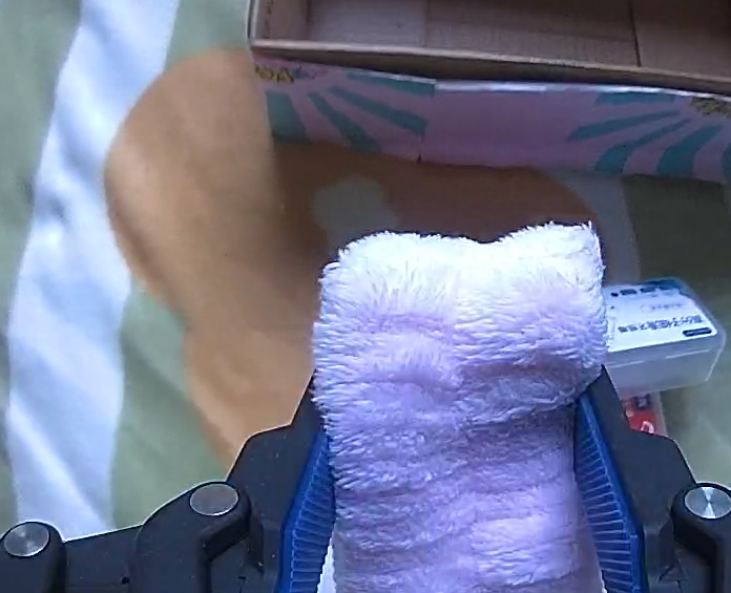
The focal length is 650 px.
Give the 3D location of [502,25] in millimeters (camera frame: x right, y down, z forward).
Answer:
(82, -168, 370)

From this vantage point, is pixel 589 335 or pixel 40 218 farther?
pixel 40 218

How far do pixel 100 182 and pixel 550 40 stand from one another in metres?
0.282

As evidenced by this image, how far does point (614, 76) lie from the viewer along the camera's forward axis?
10.37 inches

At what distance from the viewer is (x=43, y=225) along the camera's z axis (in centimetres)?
32.6

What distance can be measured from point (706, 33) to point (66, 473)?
0.471 meters

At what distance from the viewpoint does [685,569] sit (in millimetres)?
69

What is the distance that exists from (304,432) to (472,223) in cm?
25.9

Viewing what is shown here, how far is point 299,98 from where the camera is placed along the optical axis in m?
0.302

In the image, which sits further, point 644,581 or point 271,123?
point 271,123

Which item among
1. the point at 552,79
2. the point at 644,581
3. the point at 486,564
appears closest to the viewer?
the point at 644,581

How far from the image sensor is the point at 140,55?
35.4cm

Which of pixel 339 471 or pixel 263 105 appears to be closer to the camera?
pixel 339 471

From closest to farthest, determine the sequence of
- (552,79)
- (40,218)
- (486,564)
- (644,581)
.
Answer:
(644,581) < (486,564) < (552,79) < (40,218)

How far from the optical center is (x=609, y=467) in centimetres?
8.8

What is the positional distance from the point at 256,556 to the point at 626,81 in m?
0.263

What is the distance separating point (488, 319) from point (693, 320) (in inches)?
9.22

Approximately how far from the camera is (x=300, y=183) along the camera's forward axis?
347mm

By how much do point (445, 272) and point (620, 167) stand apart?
28.4cm

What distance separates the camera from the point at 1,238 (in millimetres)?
322

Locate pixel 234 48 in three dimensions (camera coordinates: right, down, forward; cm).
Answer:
(-8.1, -14.4, 36.1)

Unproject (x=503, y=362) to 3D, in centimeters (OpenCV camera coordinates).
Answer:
(2.2, 1.1, 10.3)

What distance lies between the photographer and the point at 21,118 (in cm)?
33.8
